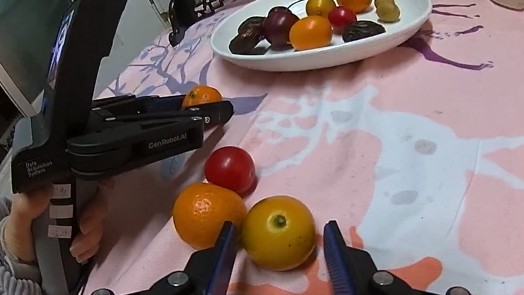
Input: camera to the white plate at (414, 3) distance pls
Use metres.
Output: 0.233 m
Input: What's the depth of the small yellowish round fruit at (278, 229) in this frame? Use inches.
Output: 4.3 in
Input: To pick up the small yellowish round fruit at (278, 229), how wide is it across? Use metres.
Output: 0.034 m
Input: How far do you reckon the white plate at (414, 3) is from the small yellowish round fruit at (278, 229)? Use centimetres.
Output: 28.5 cm
